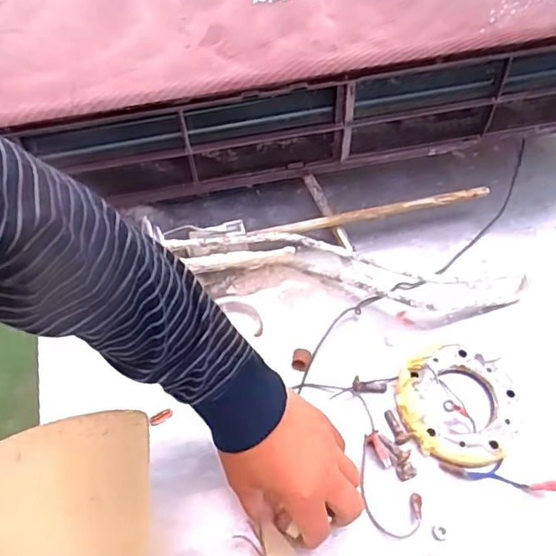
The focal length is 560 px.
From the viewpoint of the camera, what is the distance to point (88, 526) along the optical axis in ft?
1.199

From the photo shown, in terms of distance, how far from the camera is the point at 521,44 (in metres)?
0.574

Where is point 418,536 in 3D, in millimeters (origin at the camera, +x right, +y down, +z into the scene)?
(127, 234, 507)

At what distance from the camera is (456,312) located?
63.3 cm

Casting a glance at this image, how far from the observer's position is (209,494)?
0.512 meters

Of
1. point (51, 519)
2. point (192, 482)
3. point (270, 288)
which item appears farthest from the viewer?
point (270, 288)

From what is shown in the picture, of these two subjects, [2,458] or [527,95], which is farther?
[527,95]

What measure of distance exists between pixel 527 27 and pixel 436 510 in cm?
49.4

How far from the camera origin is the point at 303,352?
0.586 meters

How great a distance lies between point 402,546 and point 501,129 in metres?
0.492

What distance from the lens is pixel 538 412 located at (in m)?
0.569

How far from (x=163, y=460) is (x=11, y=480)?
0.147 meters

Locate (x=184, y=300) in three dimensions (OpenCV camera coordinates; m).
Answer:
(-0.063, 0.015, 0.374)

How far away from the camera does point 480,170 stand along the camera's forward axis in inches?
28.66

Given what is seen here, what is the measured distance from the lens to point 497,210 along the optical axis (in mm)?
705

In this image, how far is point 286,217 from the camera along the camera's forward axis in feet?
2.275

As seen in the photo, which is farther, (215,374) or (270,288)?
(270,288)

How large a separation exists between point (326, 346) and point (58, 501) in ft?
0.998

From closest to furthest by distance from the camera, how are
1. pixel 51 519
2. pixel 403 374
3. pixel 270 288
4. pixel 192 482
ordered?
1. pixel 51 519
2. pixel 192 482
3. pixel 403 374
4. pixel 270 288

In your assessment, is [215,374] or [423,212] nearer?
[215,374]

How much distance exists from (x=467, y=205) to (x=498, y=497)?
345 millimetres

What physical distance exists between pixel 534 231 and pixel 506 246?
4.9 centimetres

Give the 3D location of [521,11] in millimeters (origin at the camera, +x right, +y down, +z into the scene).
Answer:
(256, -281, 599)
